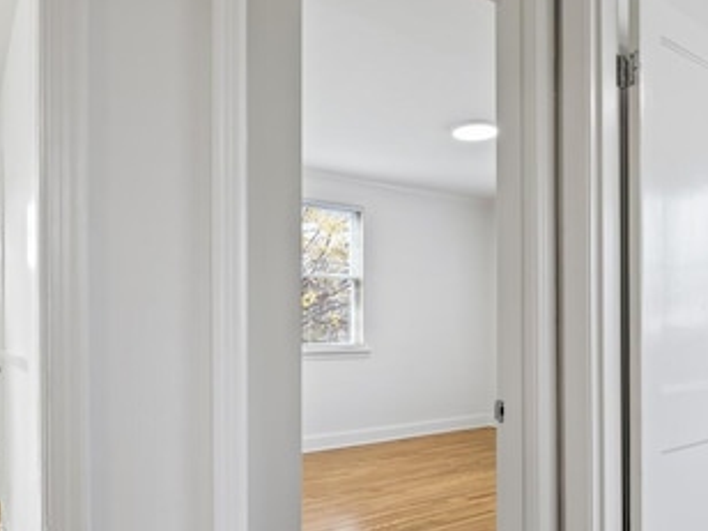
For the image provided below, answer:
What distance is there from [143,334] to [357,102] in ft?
10.5

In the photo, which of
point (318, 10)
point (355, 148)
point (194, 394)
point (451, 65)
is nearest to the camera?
point (194, 394)

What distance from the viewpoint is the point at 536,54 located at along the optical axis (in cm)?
170

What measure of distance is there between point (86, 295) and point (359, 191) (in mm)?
5095

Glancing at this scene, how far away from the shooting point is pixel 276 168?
8.23 ft

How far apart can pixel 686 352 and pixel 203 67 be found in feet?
4.92

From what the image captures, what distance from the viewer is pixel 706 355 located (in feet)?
6.14

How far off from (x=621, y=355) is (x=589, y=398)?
0.19 m

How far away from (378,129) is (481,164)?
1.32 m

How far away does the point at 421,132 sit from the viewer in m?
4.67

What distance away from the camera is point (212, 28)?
1.19m

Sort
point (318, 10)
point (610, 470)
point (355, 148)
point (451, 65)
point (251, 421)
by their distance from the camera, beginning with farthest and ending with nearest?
point (355, 148) → point (451, 65) → point (318, 10) → point (251, 421) → point (610, 470)

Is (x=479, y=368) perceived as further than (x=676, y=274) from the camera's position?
Yes

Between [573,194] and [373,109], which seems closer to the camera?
[573,194]

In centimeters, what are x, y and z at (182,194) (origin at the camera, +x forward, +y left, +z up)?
(114, 29, 12)

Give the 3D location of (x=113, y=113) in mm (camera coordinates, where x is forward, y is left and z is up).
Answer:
(1096, 384, 240)

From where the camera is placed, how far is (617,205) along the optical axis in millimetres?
1667

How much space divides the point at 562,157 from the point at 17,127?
2167mm

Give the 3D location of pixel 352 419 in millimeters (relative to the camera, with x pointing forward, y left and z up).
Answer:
(5806, -3, -1425)

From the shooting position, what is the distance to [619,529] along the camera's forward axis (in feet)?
5.30

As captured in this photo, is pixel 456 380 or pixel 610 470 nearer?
pixel 610 470

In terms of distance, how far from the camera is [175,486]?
1.10 metres

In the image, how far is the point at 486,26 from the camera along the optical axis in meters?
3.03
